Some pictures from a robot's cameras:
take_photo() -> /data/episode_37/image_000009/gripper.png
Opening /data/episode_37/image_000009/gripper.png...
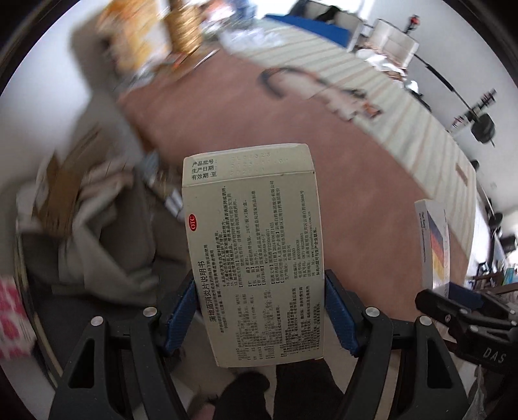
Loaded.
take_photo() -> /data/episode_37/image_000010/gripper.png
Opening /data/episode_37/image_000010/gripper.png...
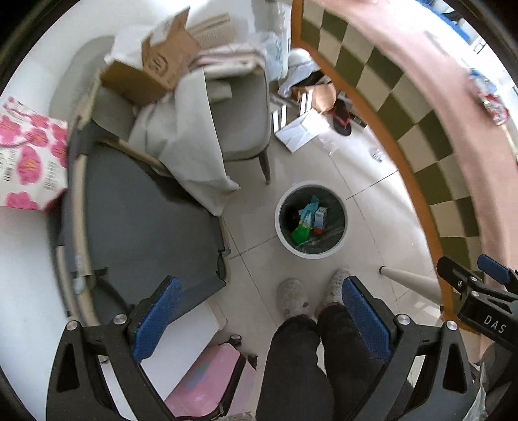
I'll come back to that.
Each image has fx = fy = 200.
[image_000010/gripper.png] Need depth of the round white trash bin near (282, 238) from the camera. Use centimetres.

60.0

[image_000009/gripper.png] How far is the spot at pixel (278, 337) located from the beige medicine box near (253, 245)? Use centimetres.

5.6

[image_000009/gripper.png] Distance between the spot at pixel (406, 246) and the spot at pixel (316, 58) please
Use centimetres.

54.7

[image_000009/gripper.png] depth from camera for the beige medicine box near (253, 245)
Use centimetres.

9.7

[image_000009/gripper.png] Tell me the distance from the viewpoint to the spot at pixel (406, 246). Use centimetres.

28.1

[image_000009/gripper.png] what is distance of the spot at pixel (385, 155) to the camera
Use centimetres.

33.2

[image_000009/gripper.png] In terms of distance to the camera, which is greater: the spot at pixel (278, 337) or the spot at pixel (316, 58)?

spot at pixel (316, 58)

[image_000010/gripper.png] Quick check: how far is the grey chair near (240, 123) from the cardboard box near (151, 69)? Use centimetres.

26.8

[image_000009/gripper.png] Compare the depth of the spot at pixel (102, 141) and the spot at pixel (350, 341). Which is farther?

spot at pixel (102, 141)

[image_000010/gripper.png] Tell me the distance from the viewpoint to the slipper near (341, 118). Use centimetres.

85.2

